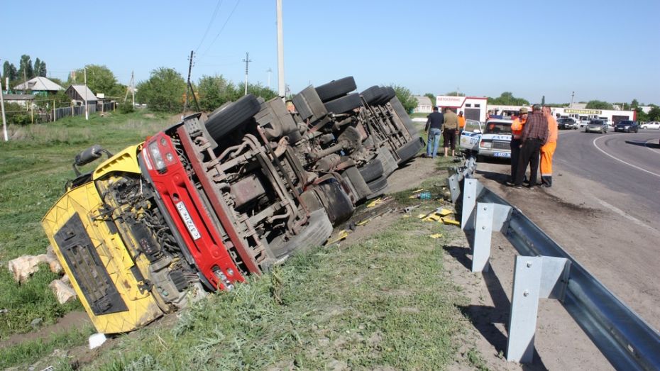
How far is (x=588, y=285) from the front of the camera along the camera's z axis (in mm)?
2535

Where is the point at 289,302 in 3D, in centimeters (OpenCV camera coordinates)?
(-32, 92, 395)

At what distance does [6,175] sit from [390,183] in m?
13.8

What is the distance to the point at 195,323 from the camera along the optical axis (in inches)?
159

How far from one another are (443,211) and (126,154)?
3.72 m

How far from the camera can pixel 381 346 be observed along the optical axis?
304cm

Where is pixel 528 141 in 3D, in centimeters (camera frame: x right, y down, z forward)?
(355, -79, 904)

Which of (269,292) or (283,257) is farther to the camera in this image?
(283,257)

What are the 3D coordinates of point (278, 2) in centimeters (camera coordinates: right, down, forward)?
(-165, -587, 1620)

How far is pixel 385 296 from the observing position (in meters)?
3.76

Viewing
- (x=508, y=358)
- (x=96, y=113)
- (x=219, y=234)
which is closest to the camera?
(x=508, y=358)

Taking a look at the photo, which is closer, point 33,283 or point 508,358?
point 508,358

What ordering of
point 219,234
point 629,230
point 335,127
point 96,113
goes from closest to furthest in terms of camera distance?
1. point 219,234
2. point 629,230
3. point 335,127
4. point 96,113

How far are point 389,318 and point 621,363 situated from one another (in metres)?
1.46

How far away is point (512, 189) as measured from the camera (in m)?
8.96

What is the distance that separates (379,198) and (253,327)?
569cm

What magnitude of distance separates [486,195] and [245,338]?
2661mm

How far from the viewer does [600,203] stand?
825 centimetres

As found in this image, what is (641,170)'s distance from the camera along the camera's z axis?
45.5 feet

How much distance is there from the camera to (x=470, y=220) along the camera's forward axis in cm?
520

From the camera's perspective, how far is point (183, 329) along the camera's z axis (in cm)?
409

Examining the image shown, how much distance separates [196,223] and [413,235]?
90.4 inches

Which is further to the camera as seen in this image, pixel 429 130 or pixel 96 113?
pixel 96 113
